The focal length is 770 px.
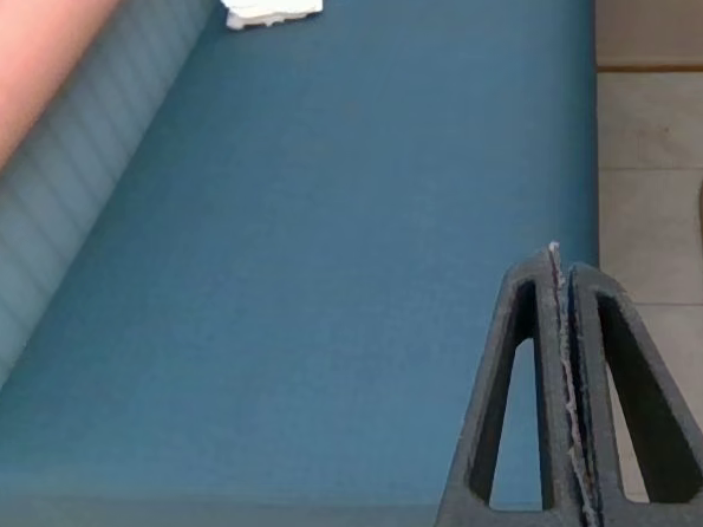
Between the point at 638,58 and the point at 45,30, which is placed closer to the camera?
the point at 45,30

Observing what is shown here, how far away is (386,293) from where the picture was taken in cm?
70.8

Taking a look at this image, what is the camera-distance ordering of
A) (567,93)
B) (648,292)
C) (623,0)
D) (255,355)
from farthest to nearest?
(623,0), (648,292), (567,93), (255,355)

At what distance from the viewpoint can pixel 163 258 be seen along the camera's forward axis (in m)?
0.808

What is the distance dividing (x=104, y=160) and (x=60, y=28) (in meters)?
0.191

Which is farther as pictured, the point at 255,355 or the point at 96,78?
the point at 96,78

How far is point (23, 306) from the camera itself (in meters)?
0.773

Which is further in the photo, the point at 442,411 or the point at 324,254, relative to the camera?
the point at 324,254

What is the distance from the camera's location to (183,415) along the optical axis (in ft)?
2.202

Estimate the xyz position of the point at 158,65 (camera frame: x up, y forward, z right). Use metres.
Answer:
(0.237, 1.008, -0.225)

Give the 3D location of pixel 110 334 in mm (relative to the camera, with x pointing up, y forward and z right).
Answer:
(-67, 753, -215)

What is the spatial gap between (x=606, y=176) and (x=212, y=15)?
2.547ft

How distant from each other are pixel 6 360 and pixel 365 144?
15.88 inches

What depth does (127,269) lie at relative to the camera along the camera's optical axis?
810 mm

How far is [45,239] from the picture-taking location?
0.806 meters

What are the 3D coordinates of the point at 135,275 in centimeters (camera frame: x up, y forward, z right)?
(-1.4, 80.1, -20.4)

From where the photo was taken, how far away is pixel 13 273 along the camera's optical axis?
762 millimetres

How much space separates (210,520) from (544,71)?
595 millimetres

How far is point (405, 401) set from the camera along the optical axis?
62.6cm

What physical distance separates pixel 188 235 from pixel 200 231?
0.012 meters

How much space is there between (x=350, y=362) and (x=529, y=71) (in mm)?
433

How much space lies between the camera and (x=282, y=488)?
603 millimetres

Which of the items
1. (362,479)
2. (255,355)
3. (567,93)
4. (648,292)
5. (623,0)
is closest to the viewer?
(362,479)
